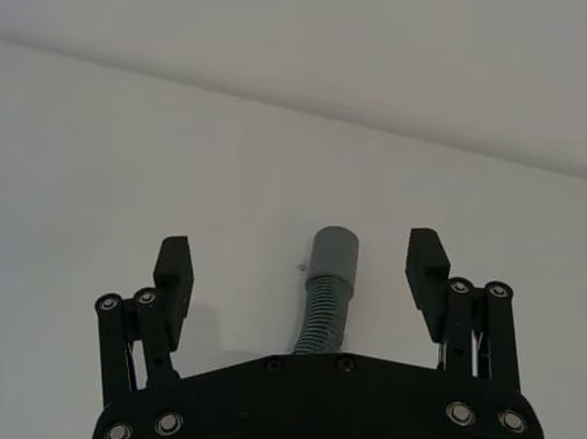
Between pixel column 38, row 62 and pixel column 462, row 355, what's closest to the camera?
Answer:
pixel column 462, row 355
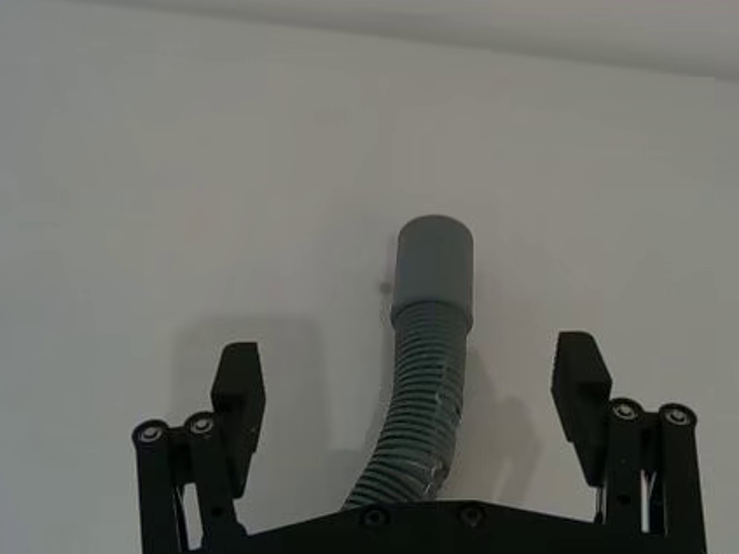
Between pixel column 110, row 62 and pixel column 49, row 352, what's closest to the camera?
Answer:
pixel column 49, row 352
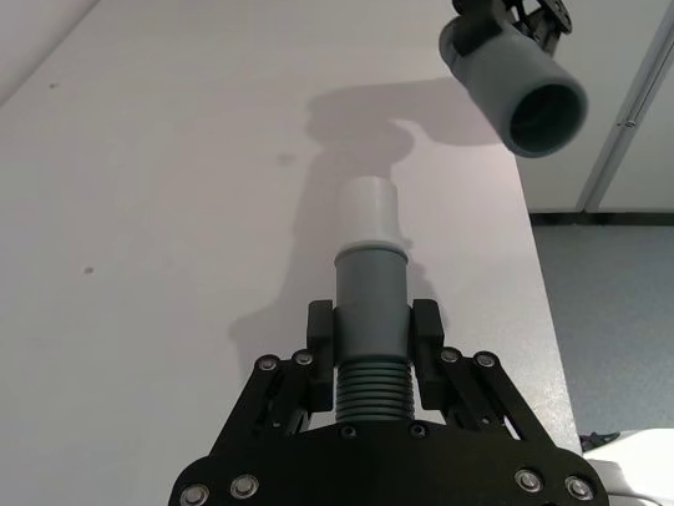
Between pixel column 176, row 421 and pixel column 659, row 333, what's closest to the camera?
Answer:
pixel column 176, row 421
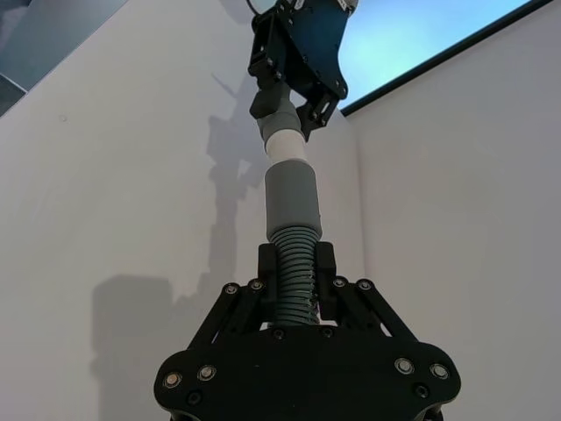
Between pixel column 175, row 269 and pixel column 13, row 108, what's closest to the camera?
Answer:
pixel column 13, row 108
